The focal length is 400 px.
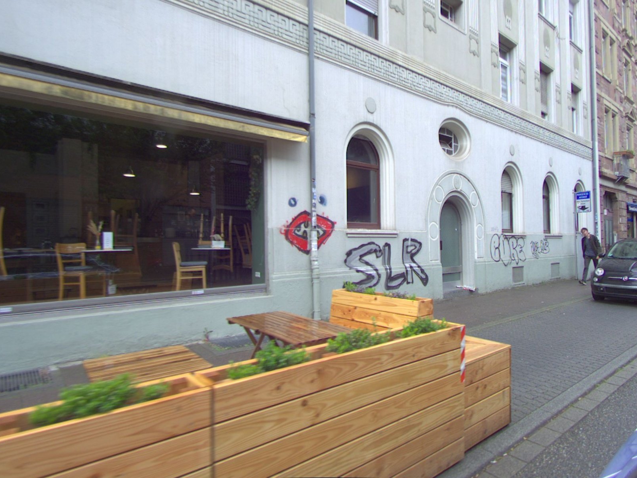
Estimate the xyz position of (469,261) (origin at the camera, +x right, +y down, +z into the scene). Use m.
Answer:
(4.05, 0.59, 10.48)

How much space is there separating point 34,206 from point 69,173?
214 cm

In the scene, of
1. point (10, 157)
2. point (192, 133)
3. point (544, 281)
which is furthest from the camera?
point (544, 281)

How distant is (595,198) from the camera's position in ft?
53.7

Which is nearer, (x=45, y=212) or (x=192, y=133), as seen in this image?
(x=192, y=133)

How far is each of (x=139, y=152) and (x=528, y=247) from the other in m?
11.6

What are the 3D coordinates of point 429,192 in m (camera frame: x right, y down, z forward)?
(2.63, -1.06, 9.20)

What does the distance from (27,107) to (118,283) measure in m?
3.94

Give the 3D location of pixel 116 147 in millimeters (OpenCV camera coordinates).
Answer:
(-4902, -2148, 9744)

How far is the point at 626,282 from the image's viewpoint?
852cm

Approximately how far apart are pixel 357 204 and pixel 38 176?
9.37 metres

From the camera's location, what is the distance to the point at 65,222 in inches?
339

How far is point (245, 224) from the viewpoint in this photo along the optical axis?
7.48 meters

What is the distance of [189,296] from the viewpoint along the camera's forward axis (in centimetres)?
570

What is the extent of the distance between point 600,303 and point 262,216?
778cm

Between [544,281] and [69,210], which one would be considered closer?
[69,210]

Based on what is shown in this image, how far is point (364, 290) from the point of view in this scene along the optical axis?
7.69 metres

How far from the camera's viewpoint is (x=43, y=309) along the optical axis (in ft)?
15.3

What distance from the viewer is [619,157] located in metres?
18.3

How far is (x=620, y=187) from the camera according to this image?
1788 cm

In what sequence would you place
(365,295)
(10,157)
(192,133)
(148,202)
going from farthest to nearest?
1. (148,202)
2. (10,157)
3. (365,295)
4. (192,133)

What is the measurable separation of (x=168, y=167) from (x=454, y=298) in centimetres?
882
